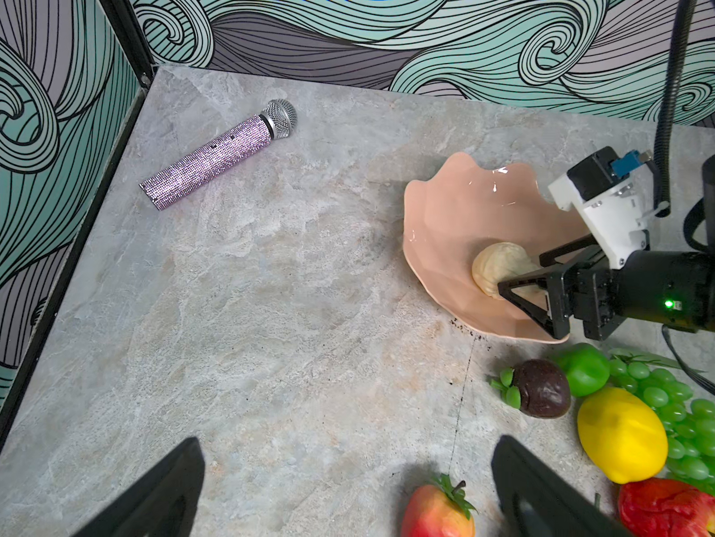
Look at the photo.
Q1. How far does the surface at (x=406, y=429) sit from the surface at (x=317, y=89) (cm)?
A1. ~52.6 cm

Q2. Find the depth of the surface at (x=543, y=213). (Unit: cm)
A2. It's roughly 42.8 cm from the lens.

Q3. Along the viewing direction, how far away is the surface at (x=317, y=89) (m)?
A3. I'd say 0.545 m.

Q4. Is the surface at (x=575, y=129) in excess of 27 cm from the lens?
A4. yes

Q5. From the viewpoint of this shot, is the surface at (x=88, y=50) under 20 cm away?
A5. no

